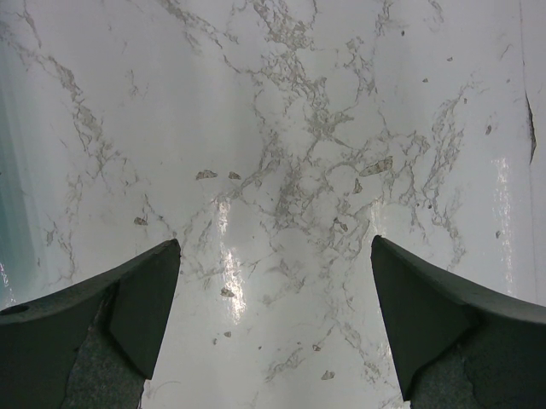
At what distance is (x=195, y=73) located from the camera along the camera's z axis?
24.2 centimetres

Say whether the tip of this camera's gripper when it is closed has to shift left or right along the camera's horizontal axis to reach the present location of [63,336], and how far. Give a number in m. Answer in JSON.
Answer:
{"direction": "left", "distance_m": 0.043}

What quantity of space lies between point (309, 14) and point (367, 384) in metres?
0.286

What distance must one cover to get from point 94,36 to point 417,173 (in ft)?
0.845

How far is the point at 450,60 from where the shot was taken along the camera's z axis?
9.42 inches

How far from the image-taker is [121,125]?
247 mm

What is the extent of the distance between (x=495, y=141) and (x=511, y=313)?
8.68 inches

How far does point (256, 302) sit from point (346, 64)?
0.190 metres

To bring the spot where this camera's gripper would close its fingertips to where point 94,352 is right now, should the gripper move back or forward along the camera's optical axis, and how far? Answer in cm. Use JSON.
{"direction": "back", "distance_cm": 6.9}

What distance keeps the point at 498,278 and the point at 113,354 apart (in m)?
0.270

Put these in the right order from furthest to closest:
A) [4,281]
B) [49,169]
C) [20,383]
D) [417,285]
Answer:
[49,169]
[4,281]
[417,285]
[20,383]

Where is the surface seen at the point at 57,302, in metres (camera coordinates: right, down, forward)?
(-0.052, 0.023, 0.079)

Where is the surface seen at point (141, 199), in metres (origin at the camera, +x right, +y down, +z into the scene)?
(-0.103, -0.005, 0.252)

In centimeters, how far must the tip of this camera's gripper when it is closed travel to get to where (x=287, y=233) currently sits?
10.4

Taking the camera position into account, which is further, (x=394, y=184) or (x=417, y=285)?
(x=394, y=184)

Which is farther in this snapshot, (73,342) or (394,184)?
(394,184)

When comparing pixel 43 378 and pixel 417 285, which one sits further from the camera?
pixel 417 285

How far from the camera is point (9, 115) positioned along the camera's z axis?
0.247m

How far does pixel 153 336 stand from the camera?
0.119 m

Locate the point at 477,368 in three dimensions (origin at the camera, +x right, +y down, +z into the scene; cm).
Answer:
(4.3, 3.5, 7.1)

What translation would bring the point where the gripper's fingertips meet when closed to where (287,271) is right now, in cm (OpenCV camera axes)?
(0.9, 3.1, 10.6)

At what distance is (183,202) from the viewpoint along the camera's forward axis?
0.252 m

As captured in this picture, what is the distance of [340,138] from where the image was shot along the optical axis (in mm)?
246

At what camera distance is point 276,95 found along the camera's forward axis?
9.58 inches

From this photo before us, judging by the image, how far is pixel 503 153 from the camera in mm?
245

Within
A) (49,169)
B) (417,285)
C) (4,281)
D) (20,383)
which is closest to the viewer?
(20,383)

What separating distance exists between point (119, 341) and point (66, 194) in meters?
0.202
